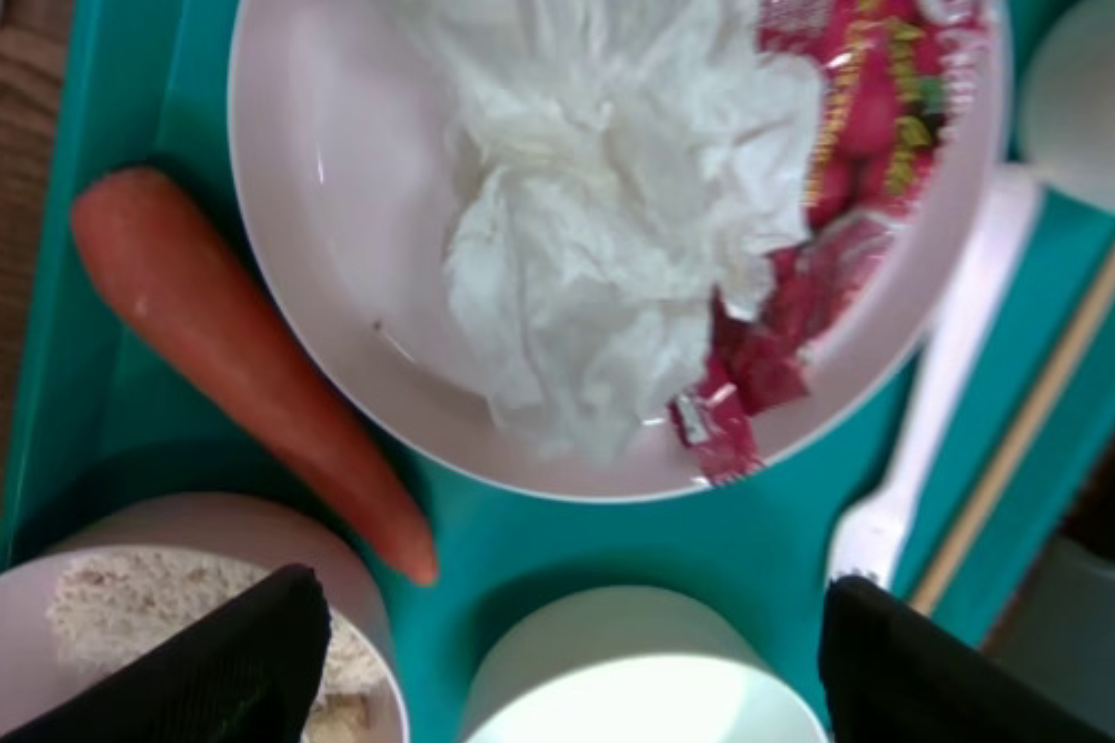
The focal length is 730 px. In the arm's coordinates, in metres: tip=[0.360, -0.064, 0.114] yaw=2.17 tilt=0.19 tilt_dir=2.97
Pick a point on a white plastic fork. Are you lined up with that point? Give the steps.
White plastic fork: at (873, 528)
Where the gripper would land: (528, 404)
Error right in the image ~ 0.116 m
Error up in the image ~ -0.067 m
Image right, in the arm's axes = (cos(yaw), sin(yaw)) = (cos(2.17), sin(2.17)) = (-0.564, 0.826)
Image up, in the arm's axes = (-sin(yaw), cos(yaw)) = (-0.826, -0.564)
Move = error right * image right + error up * image up = 0.116 * (-0.564, 0.826) + (-0.067) * (-0.826, -0.564) = (-0.010, 0.134) m
Goal = tip + move = (0.360, -0.064) + (-0.010, 0.134) = (0.350, 0.070) m
Distance to move = sqrt((-0.010)**2 + 0.134**2) = 0.134 m
Lined up (within 0.02 m)? 0.134 >= 0.02, so no
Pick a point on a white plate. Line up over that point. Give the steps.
White plate: at (334, 90)
Where the gripper would land: (528, 404)
Error right in the image ~ -0.043 m
Error up in the image ~ 0.066 m
Image right, in the arm's axes = (cos(yaw), sin(yaw)) = (cos(2.17), sin(2.17)) = (-0.564, 0.826)
Image up, in the arm's axes = (-sin(yaw), cos(yaw)) = (-0.826, -0.564)
Move = error right * image right + error up * image up = -0.043 * (-0.564, 0.826) + 0.066 * (-0.826, -0.564) = (-0.030, -0.073) m
Goal = tip + move = (0.360, -0.064) + (-0.030, -0.073) = (0.330, -0.137) m
Distance to move = sqrt((-0.030)**2 + (-0.073)**2) = 0.079 m
Lined up before the move (within 0.02 m)? 0.079 >= 0.02, so no
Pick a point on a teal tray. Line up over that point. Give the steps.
Teal tray: at (121, 439)
Where the gripper would land: (528, 404)
Error right in the image ~ -0.112 m
Error up in the image ~ -0.027 m
Image right, in the arm's axes = (cos(yaw), sin(yaw)) = (cos(2.17), sin(2.17)) = (-0.564, 0.826)
Image up, in the arm's axes = (-sin(yaw), cos(yaw)) = (-0.826, -0.564)
Move = error right * image right + error up * image up = -0.112 * (-0.564, 0.826) + (-0.027) * (-0.826, -0.564) = (0.085, -0.077) m
Goal = tip + move = (0.360, -0.064) + (0.085, -0.077) = (0.445, -0.141) m
Distance to move = sqrt(0.085**2 + (-0.077)**2) = 0.115 m
Lined up before the move (within 0.02 m)? 0.115 >= 0.02, so no
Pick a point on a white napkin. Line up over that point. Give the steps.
White napkin: at (635, 127)
Where the gripper would land: (528, 404)
Error right in the image ~ 0.022 m
Error up in the image ~ 0.059 m
Image right, in the arm's axes = (cos(yaw), sin(yaw)) = (cos(2.17), sin(2.17)) = (-0.564, 0.826)
Image up, in the arm's axes = (-sin(yaw), cos(yaw)) = (-0.826, -0.564)
Move = error right * image right + error up * image up = 0.022 * (-0.564, 0.826) + 0.059 * (-0.826, -0.564) = (-0.061, -0.015) m
Goal = tip + move = (0.360, -0.064) + (-0.061, -0.015) = (0.299, -0.079) m
Distance to move = sqrt((-0.061)**2 + (-0.015)**2) = 0.063 m
Lined up before the move (within 0.02 m)? 0.063 >= 0.02, so no
